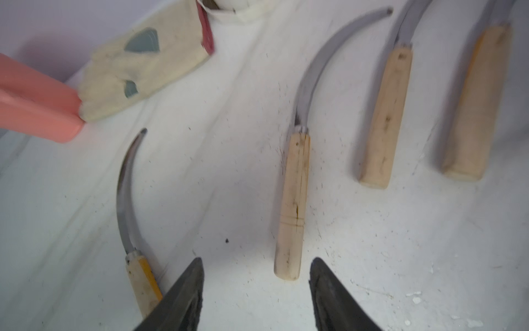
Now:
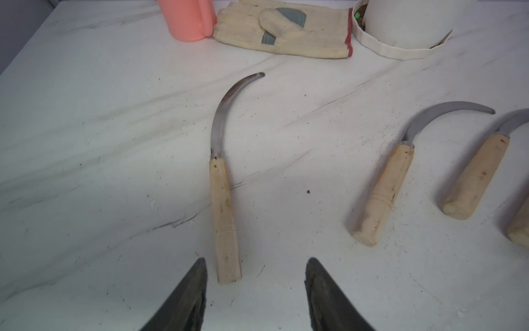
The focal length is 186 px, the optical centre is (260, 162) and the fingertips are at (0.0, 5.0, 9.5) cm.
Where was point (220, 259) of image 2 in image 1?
out of view
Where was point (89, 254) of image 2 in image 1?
out of view
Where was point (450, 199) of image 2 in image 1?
[361, 172]
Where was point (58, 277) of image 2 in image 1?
out of view
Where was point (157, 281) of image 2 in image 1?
out of view
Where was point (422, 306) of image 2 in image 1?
[373, 311]
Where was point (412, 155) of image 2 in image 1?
[305, 143]
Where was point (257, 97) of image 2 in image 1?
[149, 160]
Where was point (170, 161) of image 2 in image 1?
[104, 278]
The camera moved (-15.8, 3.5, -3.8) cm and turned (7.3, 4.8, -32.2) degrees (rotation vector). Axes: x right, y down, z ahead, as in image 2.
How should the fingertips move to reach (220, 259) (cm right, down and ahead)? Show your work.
Match in image 1: out of view, so can't triangulate
Depth ≈ 18.5 cm
Right of the camera ≈ -4.0 cm
Down from the camera ≈ 9.0 cm
From the fingertips = (right, down, depth) − fingertips = (-4.0, 9.0, 18.5) − (0.0, 5.0, 9.5) = (-4.0, 4.0, 9.0) cm
Is that point where the fingertips would close? no
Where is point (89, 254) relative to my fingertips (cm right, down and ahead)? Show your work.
Match in image 1: out of view, so can't triangulate
Depth ≈ 20.8 cm
Right of the camera ≈ -19.1 cm
Down from the camera ≈ 9.6 cm
From the fingertips = (right, down, depth) − fingertips = (-19.1, 9.6, 20.8) − (0.0, 5.0, 9.5) = (-19.1, 4.6, 11.3) cm
Is that point where the fingertips would close? no
